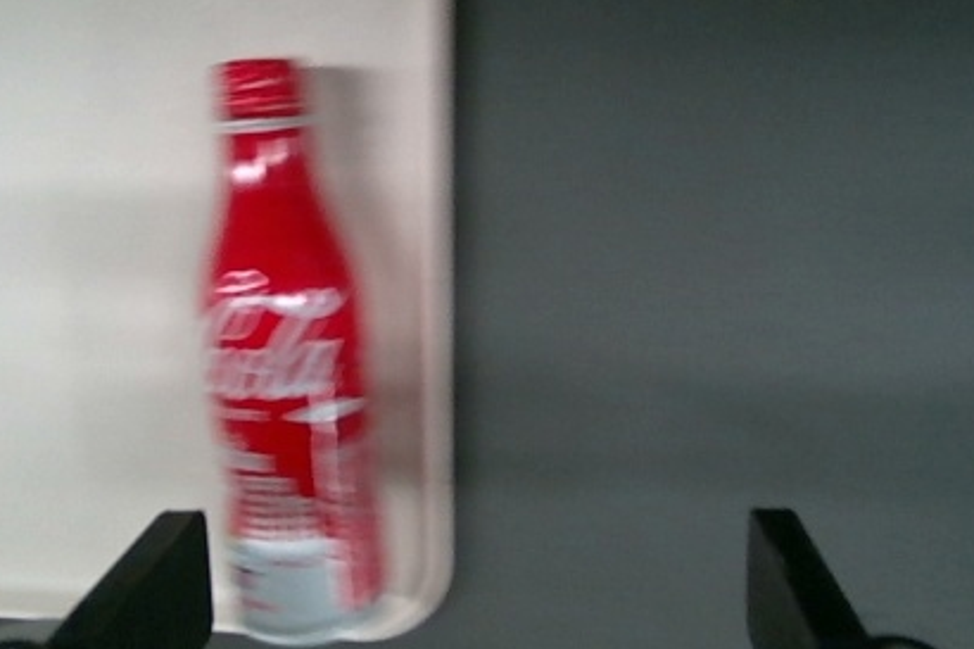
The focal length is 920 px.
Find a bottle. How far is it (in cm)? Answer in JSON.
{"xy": [286, 353], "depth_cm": 28.4}
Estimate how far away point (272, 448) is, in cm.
28.6
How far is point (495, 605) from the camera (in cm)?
34.2
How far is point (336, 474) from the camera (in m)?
0.293
